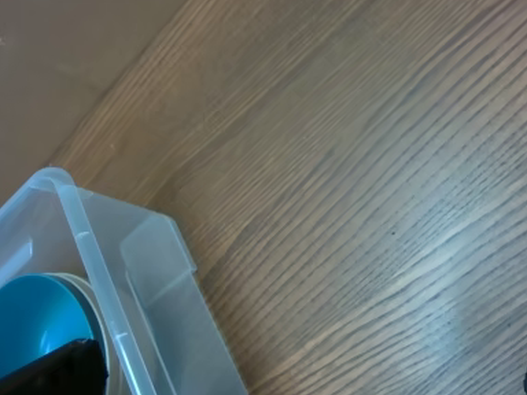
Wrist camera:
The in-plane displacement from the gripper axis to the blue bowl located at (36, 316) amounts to 268 mm to the left and 209 mm down.
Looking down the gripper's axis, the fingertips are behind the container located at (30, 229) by 274 mm.
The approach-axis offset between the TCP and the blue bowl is 273 mm.
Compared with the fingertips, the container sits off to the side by 249 mm to the left.
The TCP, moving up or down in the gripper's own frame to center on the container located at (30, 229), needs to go 114 mm down.
